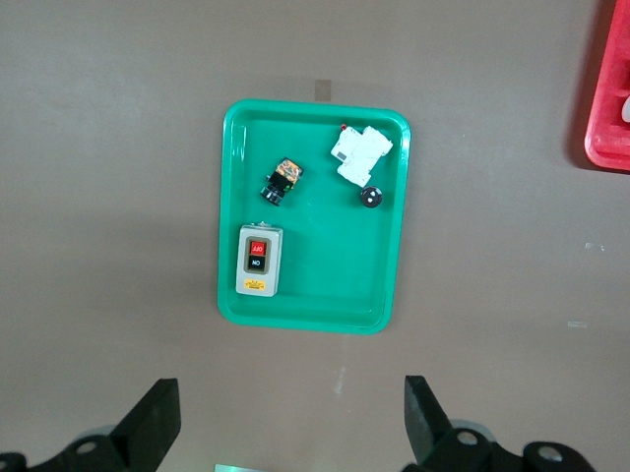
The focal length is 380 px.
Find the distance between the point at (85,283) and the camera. 60.6 cm
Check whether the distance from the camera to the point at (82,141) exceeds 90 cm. no
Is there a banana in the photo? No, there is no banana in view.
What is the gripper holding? Nothing, it's empty.
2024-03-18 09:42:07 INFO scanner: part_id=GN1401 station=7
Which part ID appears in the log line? GN1401
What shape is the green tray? It is a rectangle with rounded corners.
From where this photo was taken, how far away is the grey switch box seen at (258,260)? 53.8 cm
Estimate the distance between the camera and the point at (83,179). 57.7 cm
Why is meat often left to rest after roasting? Resting helps the meat hold on to its juices when it is cut.
